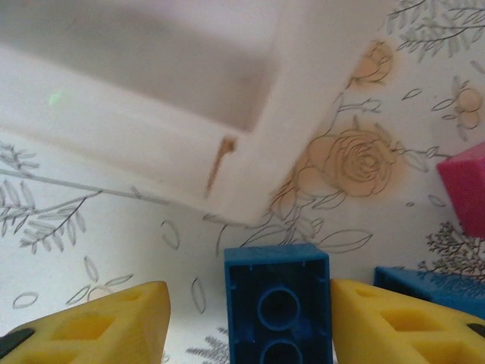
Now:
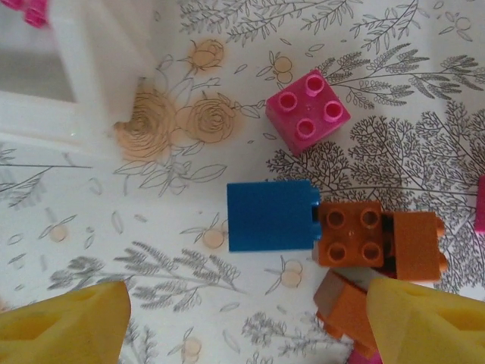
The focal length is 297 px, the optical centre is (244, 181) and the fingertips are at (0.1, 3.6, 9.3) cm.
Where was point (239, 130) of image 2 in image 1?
[397, 185]
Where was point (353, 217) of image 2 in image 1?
out of view
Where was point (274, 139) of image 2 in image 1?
[442, 206]
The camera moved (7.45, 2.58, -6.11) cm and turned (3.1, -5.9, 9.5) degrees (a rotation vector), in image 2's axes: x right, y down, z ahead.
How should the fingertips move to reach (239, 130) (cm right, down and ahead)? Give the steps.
In image 1: (397, 185)
Lens distortion: small
Corrected for the turn = (397, 185) rotated by (-3.1, 5.9, -9.5) degrees = (438, 172)
Disparity in x = 438 - 239 = 199 px
Pixels from centre = 438 - 244 = 194 px
Depth = (focal length · move right - pixels from centre · move ahead) / disparity = (297 · 7.45 - 194 · (-6.11)) / 199 = (2212.65 - (-1185.34)) / 199 = 3397.99 / 199 = 17.1 cm
Right of the camera = (x - centre x) · depth / focal length = (239 - 244) · 17.1 / 297 = -0.3 cm
Down from the camera = (y - centre y) · depth / focal length = (130 - 181) · 17.1 / 297 = -2.9 cm
From the fingertips = (right, down, depth) - fingertips = (-0.3, -2.9, 17.1) - (0.1, 3.6, 9.3) = (-0.4, -6.5, 7.8) cm
Is that point where the fingertips would close? no
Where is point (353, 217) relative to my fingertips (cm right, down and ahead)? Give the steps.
In image 1: out of view, so can't triangulate
Depth ≈ 14.2 cm
Right of the camera = (x - centre x) · depth / focal length = (353 - 244) · 14.2 / 297 = 5.2 cm
Down from the camera = (y - centre y) · depth / focal length = (217 - 181) · 14.2 / 297 = 1.7 cm
From the fingertips = (right, down, depth) - fingertips = (5.2, 1.7, 14.2) - (0.1, 3.6, 9.3) = (5.1, -1.9, 4.9) cm
Is that point where the fingertips would close? no
